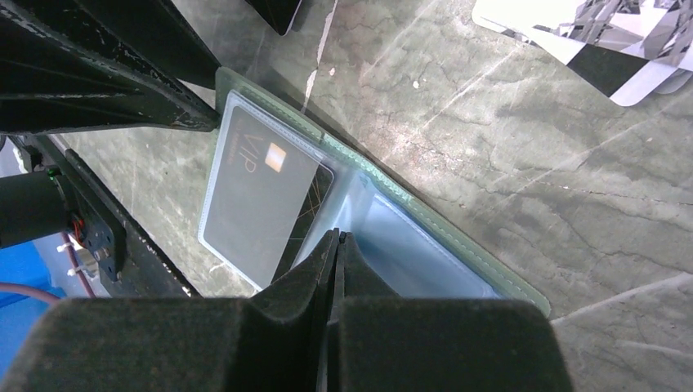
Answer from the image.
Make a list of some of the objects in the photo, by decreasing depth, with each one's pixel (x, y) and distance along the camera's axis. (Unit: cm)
1. gray VIP card: [266, 193], 16.4 cm
2. black and white card: [626, 79], 8.2 cm

